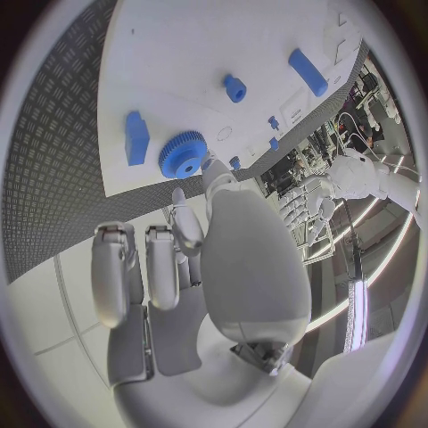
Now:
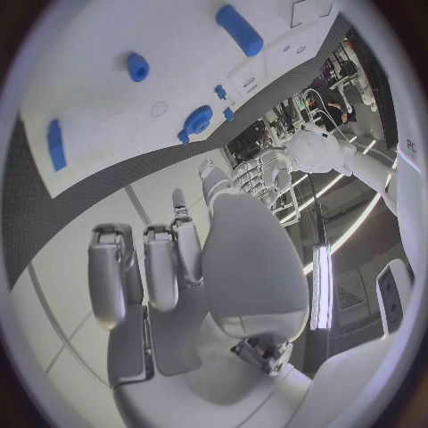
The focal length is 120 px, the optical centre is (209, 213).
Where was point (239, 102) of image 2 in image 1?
[284, 132]
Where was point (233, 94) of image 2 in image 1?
[281, 125]
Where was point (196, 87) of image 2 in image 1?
[256, 117]
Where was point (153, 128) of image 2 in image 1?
[214, 151]
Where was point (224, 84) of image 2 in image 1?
[276, 115]
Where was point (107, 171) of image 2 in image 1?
[163, 185]
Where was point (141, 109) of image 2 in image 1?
[211, 130]
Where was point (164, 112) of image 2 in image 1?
[227, 137]
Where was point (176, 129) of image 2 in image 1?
[231, 155]
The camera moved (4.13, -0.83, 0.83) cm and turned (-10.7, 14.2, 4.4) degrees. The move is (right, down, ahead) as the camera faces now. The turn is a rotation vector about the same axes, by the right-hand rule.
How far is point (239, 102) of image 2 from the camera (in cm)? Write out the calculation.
In image 1: (284, 132)
Lens distortion: too large to triangulate
Estimated depth ≈ 24.7 cm
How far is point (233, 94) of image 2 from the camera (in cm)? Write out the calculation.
In image 1: (281, 125)
Lens distortion: too large to triangulate
Estimated depth ≈ 19.3 cm
